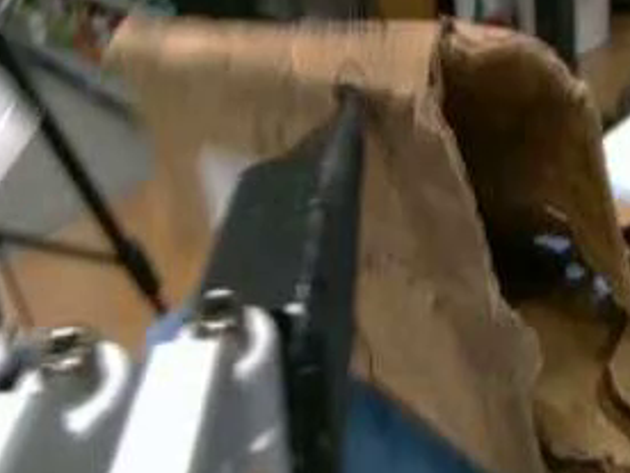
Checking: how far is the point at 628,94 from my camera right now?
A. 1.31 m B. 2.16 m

B. 2.16 m

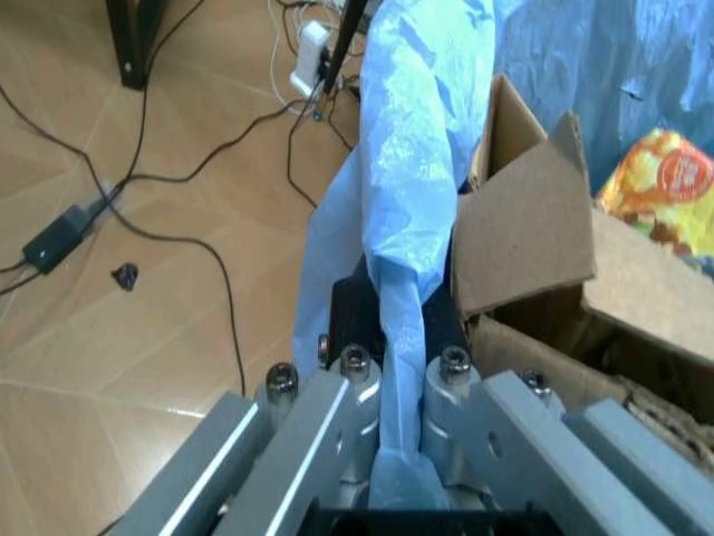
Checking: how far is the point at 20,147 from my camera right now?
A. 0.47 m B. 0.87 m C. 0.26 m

B. 0.87 m

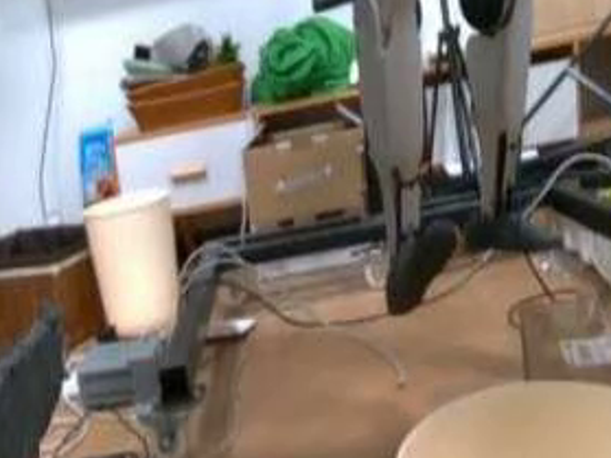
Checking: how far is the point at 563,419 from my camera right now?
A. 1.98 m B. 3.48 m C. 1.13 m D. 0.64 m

D. 0.64 m

